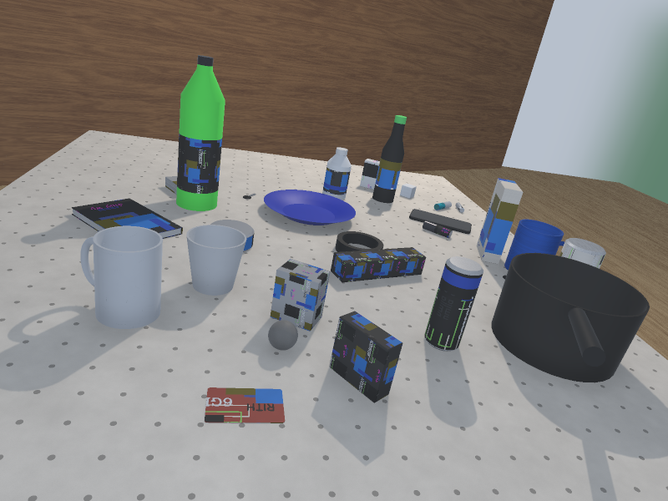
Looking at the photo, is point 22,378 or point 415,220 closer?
point 22,378

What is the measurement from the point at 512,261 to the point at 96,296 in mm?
610

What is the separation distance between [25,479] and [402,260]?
64.9cm

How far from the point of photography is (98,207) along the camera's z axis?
938 millimetres

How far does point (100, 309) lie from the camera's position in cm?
62.6

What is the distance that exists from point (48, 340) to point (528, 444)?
586 mm

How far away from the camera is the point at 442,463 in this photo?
51.7 centimetres

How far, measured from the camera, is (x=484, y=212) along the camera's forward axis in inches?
55.81

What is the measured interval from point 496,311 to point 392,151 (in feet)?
2.024

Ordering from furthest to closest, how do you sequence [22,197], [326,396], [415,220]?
[415,220]
[22,197]
[326,396]

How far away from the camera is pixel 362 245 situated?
40.55 inches

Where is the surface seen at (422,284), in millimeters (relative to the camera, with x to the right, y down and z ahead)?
(165, 63, 906)

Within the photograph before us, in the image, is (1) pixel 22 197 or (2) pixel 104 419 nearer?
(2) pixel 104 419

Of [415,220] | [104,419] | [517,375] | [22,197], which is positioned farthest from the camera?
[415,220]

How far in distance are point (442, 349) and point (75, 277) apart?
55.5 cm

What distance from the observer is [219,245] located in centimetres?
78.3

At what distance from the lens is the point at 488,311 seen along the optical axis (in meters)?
0.851

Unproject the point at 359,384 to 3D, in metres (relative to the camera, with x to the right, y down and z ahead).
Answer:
(0.031, 0.165, 0.596)

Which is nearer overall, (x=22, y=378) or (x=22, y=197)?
(x=22, y=378)

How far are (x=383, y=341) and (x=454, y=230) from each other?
715 millimetres

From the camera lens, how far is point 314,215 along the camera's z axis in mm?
1132

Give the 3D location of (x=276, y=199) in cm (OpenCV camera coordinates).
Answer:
(-13.7, -12.3, 116.2)

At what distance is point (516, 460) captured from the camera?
538 millimetres
